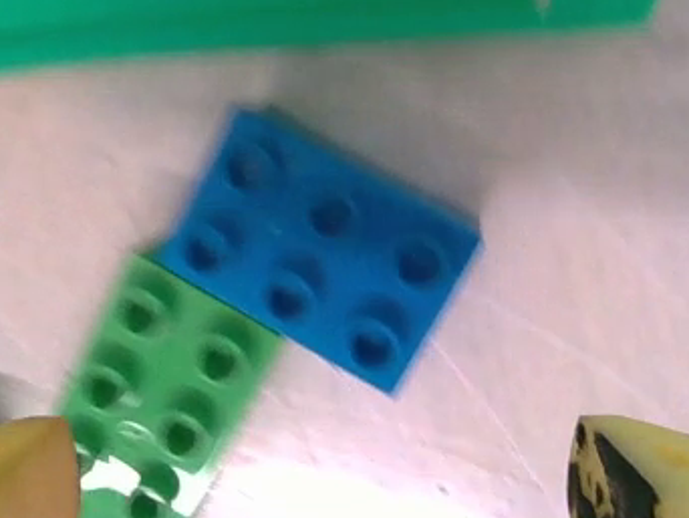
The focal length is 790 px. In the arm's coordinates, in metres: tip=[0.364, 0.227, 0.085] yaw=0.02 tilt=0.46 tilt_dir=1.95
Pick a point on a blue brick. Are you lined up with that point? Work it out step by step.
Blue brick: pixel (323, 248)
Going straight down, the gripper lands at: (363, 359)
Offset right in the image ≈ -0.007 m
Offset up in the image ≈ 0.018 m
Image right, in the arm's axes = (cos(yaw), sin(yaw)) = (cos(0.02), sin(0.02)) = (1.000, 0.020)
Image up, in the arm's axes = (-sin(yaw), cos(yaw)) = (-0.020, 1.000)
Move = offset right * image right + offset up * image up = -0.007 * (1.000, 0.020) + 0.018 * (-0.020, 1.000) = (-0.007, 0.018) m
Target = tip + move = (0.364, 0.227) + (-0.007, 0.018) = (0.357, 0.245) m
Length of the move = sqrt((-0.007)^2 + 0.018^2) = 0.019 m
Lined up (within 0.02 m)? 0.019 < 0.02, so yes
